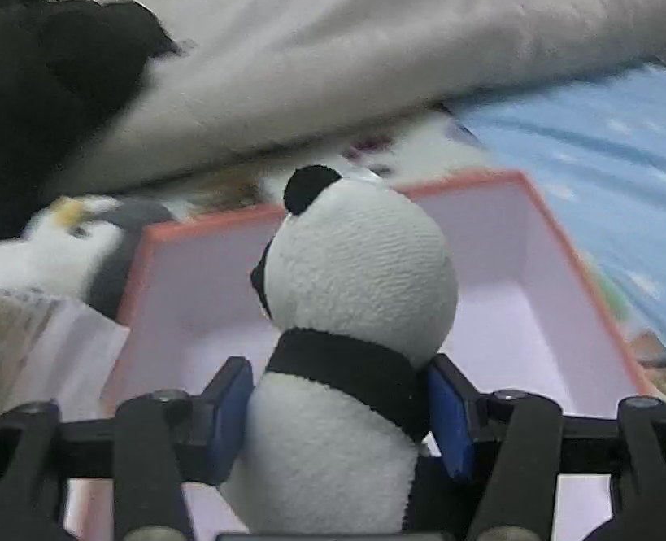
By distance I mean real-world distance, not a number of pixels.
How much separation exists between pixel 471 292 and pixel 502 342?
63 mm

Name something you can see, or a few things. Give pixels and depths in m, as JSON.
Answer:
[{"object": "small panda plush", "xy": [349, 325], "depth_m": 0.126}, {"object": "box", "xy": [541, 298], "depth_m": 0.461}]

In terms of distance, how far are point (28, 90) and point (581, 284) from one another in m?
0.549

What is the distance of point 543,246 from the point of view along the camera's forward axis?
1.427ft

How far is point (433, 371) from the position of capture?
0.126m

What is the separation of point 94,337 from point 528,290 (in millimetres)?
383

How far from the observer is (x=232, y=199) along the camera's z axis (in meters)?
0.679

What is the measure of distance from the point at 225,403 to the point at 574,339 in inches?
13.58

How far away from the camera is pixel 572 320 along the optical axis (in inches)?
15.49

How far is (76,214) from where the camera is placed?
1.643 ft

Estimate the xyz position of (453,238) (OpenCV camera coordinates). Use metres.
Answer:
(0.099, -0.026, 0.489)

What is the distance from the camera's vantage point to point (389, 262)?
0.127 metres

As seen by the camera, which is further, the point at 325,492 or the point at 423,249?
the point at 423,249

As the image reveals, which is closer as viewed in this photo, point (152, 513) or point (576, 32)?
point (152, 513)

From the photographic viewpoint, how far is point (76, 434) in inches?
3.47

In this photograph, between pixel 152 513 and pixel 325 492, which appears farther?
pixel 325 492

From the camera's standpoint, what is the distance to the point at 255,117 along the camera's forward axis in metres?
0.657

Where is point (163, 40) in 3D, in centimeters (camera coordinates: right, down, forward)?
(-22.8, -30.5, 74.3)
